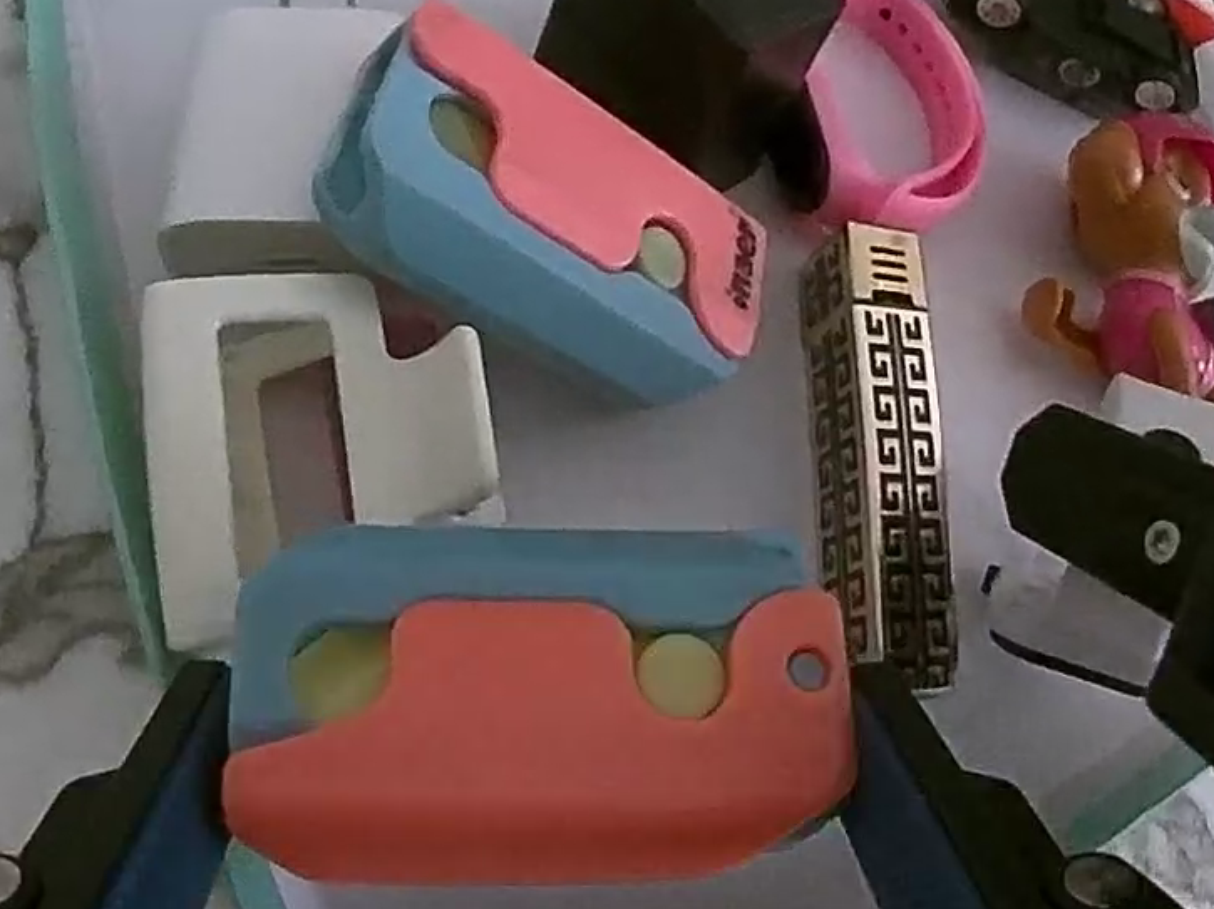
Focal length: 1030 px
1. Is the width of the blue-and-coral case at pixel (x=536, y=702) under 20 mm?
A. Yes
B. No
B
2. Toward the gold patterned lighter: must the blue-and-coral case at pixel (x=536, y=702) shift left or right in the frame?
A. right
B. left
A
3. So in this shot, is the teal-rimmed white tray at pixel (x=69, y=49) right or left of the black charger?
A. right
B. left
B
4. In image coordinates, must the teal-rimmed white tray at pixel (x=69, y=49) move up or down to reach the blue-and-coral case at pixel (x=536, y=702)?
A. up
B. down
B
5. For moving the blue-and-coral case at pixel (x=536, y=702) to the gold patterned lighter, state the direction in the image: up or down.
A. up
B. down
A
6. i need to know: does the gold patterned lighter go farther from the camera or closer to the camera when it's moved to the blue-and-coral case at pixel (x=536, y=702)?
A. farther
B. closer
B
